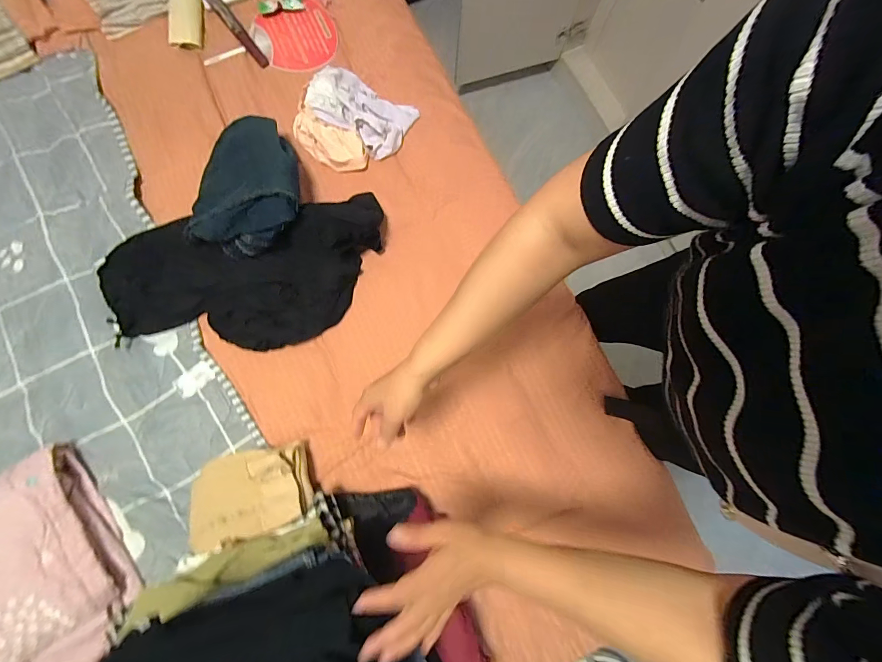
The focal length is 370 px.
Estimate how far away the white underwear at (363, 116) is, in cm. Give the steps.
Edge pixels: (309, 80), (403, 139)
True size ≈ 24.7 cm
Size in pixels = sqrt((403 - 309)^2 + (139 - 80)^2) = 111 px
Depth = focal length * true size / size in pixels = 370 * 24.7 / 111 = 82.3 cm
